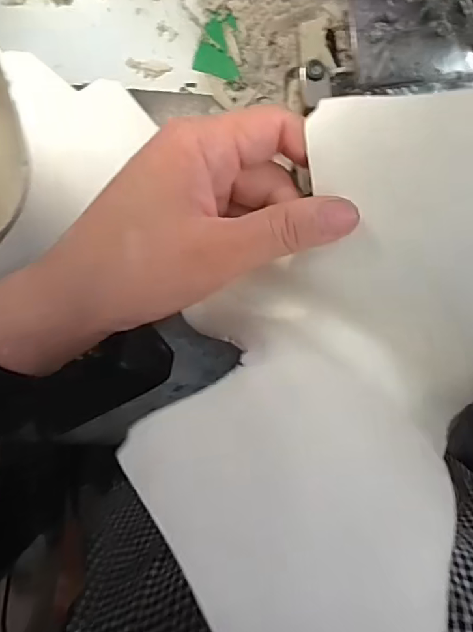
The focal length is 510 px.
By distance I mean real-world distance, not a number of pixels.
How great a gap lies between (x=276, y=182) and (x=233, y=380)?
80mm

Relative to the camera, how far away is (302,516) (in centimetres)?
17.7

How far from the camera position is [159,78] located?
0.357 metres

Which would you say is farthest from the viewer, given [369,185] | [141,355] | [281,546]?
[141,355]

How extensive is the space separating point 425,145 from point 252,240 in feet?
0.250

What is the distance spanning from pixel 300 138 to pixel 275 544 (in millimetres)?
141

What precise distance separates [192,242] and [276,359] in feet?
0.197

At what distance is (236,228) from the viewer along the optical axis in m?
0.180

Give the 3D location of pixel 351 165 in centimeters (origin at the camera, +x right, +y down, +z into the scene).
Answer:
(4.5, -5.9, 19.1)

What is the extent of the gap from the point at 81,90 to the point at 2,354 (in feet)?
0.764

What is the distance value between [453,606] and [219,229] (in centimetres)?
17.3

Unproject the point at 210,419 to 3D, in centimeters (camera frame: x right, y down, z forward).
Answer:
(-0.8, 3.4, 19.3)

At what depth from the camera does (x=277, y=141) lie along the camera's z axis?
19.6 cm

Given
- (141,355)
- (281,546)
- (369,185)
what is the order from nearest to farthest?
(281,546) → (369,185) → (141,355)

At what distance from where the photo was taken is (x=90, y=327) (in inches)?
7.56

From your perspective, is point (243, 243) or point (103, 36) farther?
point (103, 36)

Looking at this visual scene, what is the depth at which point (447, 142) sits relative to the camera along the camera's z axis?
0.592ft

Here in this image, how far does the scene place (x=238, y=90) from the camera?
355mm

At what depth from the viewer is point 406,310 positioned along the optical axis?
0.212 m

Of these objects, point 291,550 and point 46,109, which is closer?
point 291,550

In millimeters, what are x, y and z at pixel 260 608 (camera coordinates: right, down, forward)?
(7, 75, 152)

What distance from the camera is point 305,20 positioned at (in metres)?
0.328

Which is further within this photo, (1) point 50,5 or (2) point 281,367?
(1) point 50,5
